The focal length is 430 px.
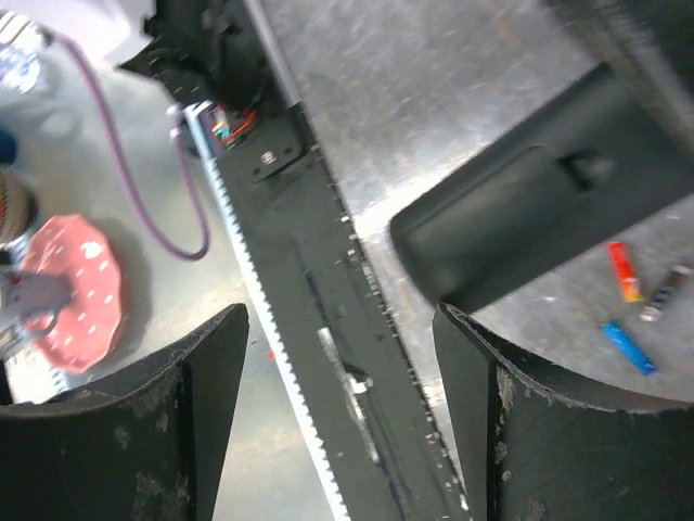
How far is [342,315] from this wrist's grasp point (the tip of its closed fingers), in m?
0.25

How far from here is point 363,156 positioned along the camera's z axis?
384 millimetres

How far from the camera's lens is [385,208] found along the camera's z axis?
37.6 centimetres

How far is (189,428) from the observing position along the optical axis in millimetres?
93

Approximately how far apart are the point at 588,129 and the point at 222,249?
391 millimetres

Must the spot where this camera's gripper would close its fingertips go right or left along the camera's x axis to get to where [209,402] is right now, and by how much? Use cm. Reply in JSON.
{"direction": "left", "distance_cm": 3.2}

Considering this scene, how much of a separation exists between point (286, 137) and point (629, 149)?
1.094ft

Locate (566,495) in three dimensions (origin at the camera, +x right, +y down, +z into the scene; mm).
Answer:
(35, 37, 67)

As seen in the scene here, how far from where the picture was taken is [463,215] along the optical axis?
13.7 cm

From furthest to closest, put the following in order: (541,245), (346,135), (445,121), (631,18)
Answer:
(346,135)
(445,121)
(541,245)
(631,18)

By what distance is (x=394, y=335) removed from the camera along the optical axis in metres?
0.37

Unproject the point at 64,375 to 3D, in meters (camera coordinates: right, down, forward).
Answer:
(-0.379, 0.154, 0.566)

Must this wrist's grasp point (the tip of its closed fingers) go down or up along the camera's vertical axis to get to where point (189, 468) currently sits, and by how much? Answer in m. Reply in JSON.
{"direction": "down", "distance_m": 0.028}

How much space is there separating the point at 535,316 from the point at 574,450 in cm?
28.9

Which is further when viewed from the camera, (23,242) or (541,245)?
(23,242)

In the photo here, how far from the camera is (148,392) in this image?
3.02 inches

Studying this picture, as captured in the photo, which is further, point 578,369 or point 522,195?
point 578,369

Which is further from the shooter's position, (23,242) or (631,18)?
(23,242)

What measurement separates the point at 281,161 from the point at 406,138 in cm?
12.2

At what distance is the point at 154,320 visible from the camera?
1.640ft

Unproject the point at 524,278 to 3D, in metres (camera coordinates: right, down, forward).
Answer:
(0.060, 0.006, 0.140)

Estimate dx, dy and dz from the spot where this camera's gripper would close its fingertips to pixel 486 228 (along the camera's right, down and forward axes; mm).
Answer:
(47, -29, -16)

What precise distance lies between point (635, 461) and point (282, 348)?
386 mm

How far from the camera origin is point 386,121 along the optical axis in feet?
1.23

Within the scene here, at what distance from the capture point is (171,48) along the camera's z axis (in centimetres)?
29.3

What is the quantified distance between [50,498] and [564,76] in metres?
0.37

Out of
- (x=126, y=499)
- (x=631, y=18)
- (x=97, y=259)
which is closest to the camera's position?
(x=126, y=499)
